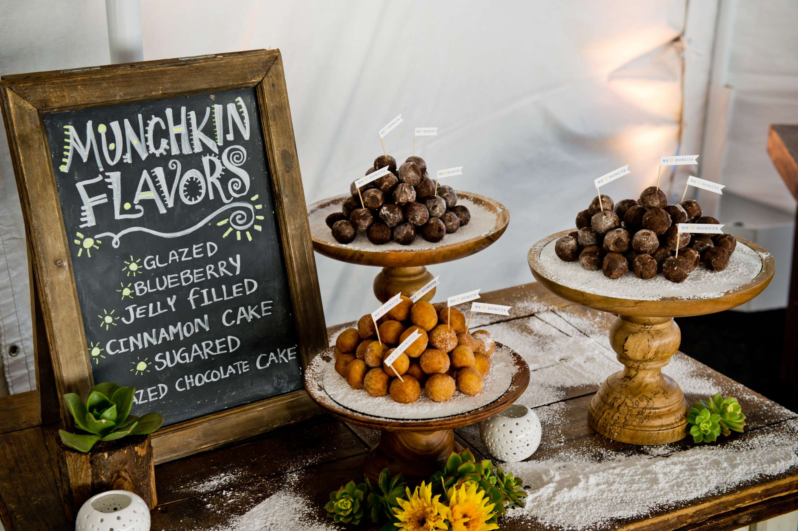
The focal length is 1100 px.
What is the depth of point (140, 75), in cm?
116.4
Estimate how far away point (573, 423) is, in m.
1.284
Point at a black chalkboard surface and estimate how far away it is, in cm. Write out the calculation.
Location: (178, 252)
Opposite edges: (137, 103), (218, 410)
Size in the image = sqrt((218 - 137)^2 + (410 - 103)^2) = 318 px
Actual size ≈ 35.0 cm
Distance = focal length * actual size / size in the image = 1100 * 35.0 / 318 = 121.1 cm
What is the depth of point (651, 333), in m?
1.234
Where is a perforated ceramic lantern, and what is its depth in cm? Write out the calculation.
Location: (511, 434)
Opposite edges: (485, 445), (539, 422)
Size in the image = sqrt((539 - 485)^2 + (445 - 422)^2) = 59 px
Actual size ≈ 6.4 cm
Distance = focal length * actual size / size in the image = 1100 * 6.4 / 59 = 119.3 cm
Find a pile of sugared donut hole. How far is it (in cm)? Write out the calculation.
Location: (644, 239)
Opposite edges: (561, 237), (736, 242)
Size in the image = sqrt((736 - 561)^2 + (242 - 237)^2) = 175 px
Actual size ≈ 19.5 cm
Distance = focal length * actual size / size in the image = 1100 * 19.5 / 175 = 122.6 cm
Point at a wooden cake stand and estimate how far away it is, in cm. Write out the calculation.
Location: (645, 354)
Opposite edges: (616, 440), (738, 239)
Size in the image = sqrt((738 - 616)^2 + (440 - 239)^2) = 235 px
Actual size ≈ 26.5 cm
Distance = focal length * actual size / size in the image = 1100 * 26.5 / 235 = 124.0 cm
